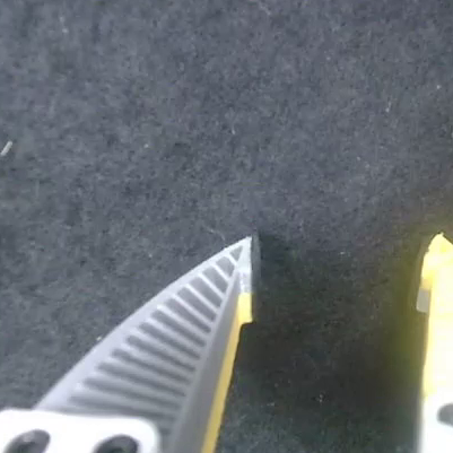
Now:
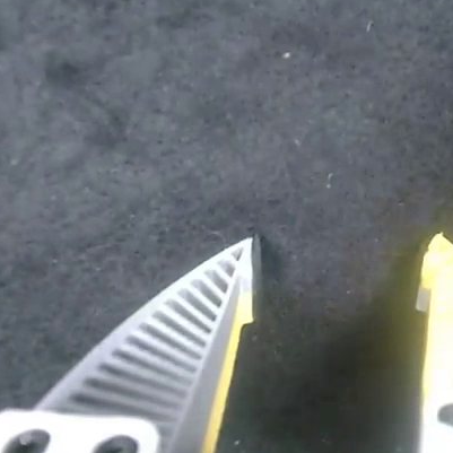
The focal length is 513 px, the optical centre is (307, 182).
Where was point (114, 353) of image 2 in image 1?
on the gripper
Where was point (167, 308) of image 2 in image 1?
on the gripper
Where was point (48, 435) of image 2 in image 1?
on the gripper
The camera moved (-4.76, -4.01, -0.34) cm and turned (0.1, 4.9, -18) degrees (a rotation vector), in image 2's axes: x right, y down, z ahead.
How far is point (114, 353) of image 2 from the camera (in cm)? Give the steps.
Same point in image 1: it moves with the camera, so can't triangulate
Estimated depth ≈ 7.6 cm
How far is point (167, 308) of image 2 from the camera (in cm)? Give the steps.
Same point in image 1: it moves with the camera, so can't triangulate
Estimated depth ≈ 8.4 cm
